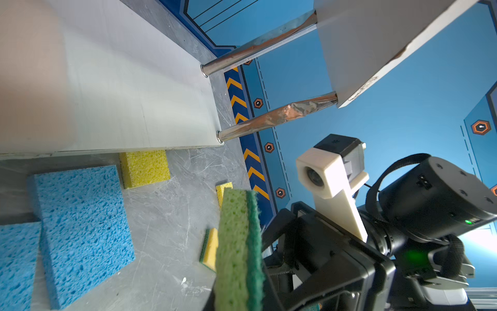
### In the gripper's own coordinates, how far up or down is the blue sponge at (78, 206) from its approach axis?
down by 4.7 centimetres

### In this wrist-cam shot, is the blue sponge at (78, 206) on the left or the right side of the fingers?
left

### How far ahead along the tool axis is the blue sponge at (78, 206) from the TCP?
8.6 centimetres

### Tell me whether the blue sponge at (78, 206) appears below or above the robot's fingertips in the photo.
above

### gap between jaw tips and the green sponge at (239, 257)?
2.3 centimetres

